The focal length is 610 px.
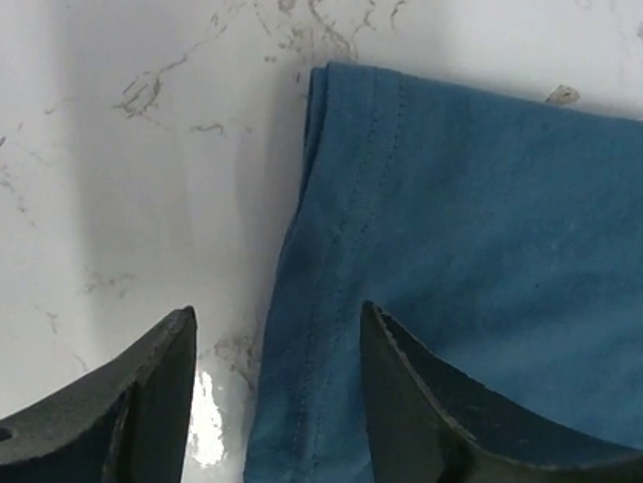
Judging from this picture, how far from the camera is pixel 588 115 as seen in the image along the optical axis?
0.164 metres

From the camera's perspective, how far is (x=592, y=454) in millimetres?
66

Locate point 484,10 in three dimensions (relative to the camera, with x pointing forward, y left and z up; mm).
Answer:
(155, -41, 58)

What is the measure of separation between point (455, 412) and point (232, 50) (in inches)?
4.03

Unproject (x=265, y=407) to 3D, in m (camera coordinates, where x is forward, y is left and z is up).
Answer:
(0.173, 0.016, -0.048)

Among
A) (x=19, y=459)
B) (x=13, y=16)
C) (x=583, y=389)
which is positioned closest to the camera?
(x=19, y=459)

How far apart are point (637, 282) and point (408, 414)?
116 millimetres

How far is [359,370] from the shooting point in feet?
0.566

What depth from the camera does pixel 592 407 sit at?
0.191 meters

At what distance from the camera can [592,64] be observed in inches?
6.45

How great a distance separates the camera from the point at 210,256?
0.160 meters

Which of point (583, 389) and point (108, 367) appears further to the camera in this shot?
point (583, 389)

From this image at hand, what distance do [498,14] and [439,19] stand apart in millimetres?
15

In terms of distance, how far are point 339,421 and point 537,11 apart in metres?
0.123

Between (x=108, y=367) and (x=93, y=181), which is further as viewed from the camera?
(x=93, y=181)

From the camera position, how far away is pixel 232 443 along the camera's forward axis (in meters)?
0.177

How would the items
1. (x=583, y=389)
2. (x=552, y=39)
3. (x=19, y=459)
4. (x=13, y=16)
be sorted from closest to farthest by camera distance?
(x=19, y=459)
(x=13, y=16)
(x=552, y=39)
(x=583, y=389)

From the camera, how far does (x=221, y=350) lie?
0.168 metres

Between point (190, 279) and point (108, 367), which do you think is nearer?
point (108, 367)

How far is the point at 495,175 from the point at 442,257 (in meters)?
0.026

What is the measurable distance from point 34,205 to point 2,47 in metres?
0.038

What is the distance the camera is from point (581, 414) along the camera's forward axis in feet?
0.626

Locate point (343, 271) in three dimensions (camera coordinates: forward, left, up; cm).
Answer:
(16.3, -0.6, -0.8)
